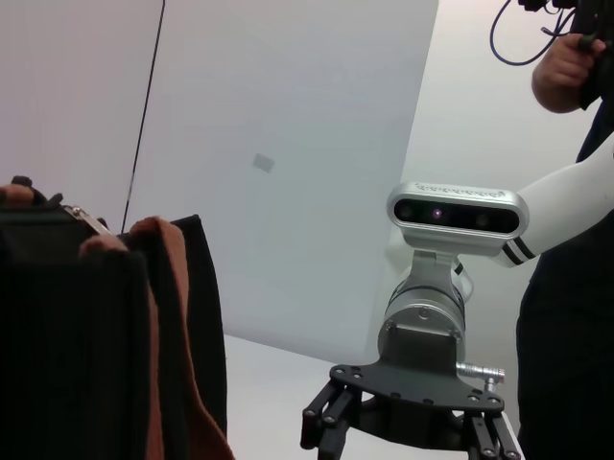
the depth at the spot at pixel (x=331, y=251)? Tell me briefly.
Roughly 85.3 cm.

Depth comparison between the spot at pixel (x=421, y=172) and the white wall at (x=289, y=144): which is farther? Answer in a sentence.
It would be the spot at pixel (x=421, y=172).

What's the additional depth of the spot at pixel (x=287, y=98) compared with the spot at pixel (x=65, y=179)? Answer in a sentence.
The spot at pixel (x=287, y=98) is farther by 13.3 cm.

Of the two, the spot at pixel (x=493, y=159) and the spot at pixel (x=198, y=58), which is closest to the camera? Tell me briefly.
Looks like the spot at pixel (x=198, y=58).

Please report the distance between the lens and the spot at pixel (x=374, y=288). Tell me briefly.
84.9 cm, roughly.

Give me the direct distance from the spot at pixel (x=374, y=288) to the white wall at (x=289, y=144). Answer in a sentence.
It's about 24.5 cm.

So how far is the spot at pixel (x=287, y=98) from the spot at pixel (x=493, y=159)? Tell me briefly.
approx 94.5 cm

